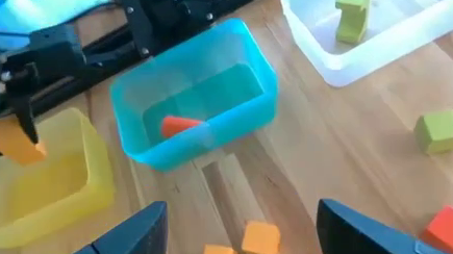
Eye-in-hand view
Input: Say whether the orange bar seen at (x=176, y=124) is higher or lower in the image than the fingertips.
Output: higher
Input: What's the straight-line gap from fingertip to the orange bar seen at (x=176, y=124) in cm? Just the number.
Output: 32.0
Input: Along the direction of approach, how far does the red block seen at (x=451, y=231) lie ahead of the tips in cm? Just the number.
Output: 14.7
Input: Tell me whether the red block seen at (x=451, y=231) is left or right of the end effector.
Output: right
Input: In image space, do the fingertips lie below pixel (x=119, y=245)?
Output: no
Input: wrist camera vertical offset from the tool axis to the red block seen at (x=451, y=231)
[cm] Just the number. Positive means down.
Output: 10.4
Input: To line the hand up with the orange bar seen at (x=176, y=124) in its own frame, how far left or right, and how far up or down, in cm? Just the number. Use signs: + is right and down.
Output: -5.6, 5.5
